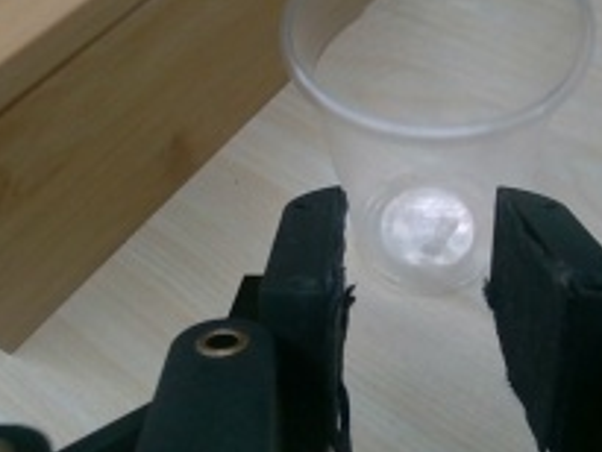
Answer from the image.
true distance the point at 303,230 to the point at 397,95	0.178 m.
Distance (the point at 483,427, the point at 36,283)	0.143 m.
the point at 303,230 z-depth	0.088 m.
